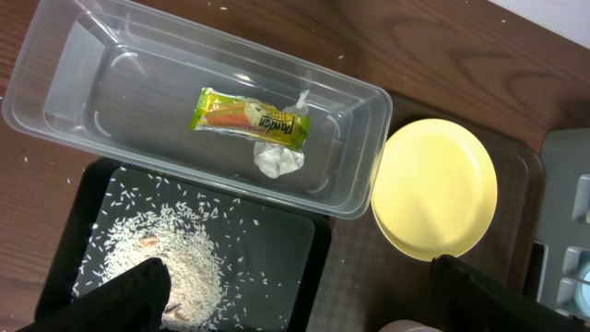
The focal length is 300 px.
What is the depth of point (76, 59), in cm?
30.1
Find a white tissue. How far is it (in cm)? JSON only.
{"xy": [277, 160], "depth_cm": 34.2}
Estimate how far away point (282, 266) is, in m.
0.374
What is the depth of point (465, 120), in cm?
43.0
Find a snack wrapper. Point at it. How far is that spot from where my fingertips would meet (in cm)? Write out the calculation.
Where the fingertips would meet: at (293, 272), depth ≈ 9.5 cm
Snack wrapper: at (238, 115), depth ≈ 34.0 cm
Ahead = object depth - fingertip depth = 34.0 - 9.5 = 24.5 cm
Right of the fingertips ≈ -6.6 cm
Down from the fingertips ≈ -9.2 cm
Total distance = √(ahead² + right² + down²) = √(24.5² + (-6.6)² + (-9.2)²) = 27.0 cm
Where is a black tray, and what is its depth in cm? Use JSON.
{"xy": [281, 247], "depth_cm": 37.5}
